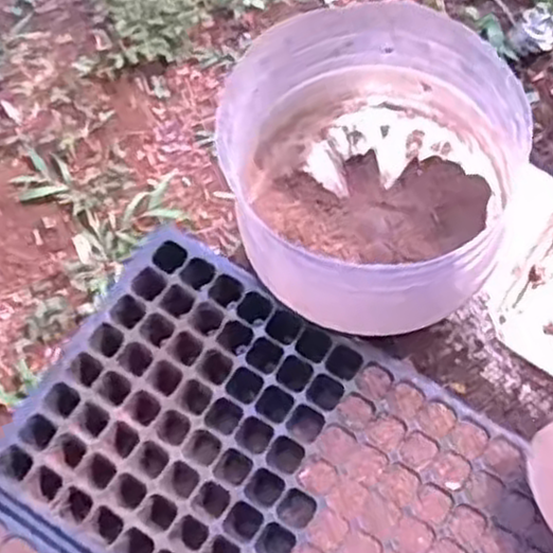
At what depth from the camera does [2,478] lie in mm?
701

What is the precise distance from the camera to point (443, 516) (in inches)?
25.94

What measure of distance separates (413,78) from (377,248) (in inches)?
6.62

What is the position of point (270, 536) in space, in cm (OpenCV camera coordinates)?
(-0.4, 22.0, 68.5)

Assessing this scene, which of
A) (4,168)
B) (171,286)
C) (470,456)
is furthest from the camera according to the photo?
(4,168)

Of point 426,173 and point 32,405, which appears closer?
point 32,405

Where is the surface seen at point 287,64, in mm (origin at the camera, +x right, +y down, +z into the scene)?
(10, -180, 681)

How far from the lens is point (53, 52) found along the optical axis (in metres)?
1.681

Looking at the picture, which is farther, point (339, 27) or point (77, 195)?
point (77, 195)

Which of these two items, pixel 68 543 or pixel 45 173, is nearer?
pixel 68 543

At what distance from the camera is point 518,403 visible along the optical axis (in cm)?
72.3

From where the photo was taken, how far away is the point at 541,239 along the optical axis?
0.750m

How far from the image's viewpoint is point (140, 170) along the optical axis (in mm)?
1657

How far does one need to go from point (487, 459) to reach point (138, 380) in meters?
0.313

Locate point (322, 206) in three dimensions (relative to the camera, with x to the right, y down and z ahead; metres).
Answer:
(0.046, -0.069, 0.791)

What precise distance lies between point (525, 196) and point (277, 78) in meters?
0.238

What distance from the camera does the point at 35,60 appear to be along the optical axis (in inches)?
65.87

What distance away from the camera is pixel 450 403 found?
69.1 cm

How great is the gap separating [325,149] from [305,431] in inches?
11.22

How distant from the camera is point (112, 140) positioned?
1659 millimetres

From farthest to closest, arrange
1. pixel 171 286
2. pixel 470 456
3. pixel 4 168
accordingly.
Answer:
pixel 4 168
pixel 171 286
pixel 470 456

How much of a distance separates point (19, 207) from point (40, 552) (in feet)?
3.329

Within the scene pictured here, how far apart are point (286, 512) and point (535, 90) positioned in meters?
1.195
